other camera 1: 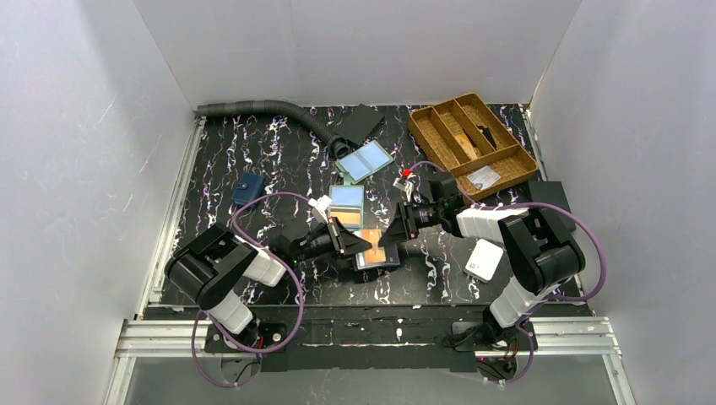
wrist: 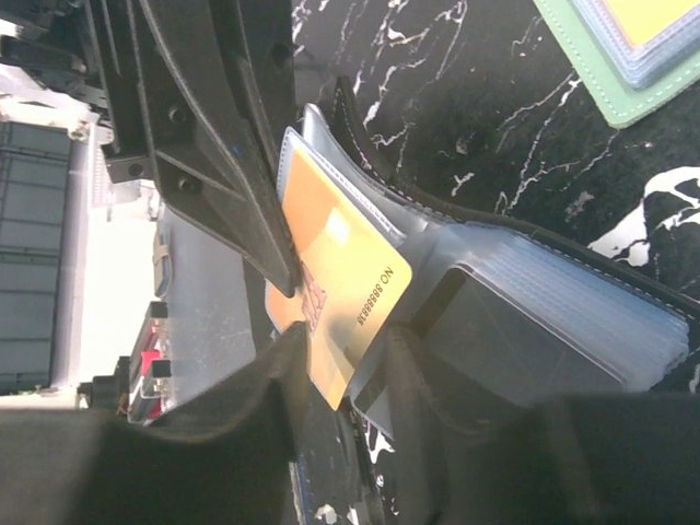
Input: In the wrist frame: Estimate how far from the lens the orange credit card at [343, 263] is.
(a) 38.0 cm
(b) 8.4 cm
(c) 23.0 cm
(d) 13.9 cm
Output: (d)
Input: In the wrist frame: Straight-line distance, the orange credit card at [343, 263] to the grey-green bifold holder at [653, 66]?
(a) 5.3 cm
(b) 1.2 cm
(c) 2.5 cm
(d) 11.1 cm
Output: (d)
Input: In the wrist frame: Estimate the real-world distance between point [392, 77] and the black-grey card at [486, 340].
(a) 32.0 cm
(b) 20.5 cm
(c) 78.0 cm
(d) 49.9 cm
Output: (b)
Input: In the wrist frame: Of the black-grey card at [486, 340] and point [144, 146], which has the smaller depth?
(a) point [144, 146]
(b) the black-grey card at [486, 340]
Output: (b)
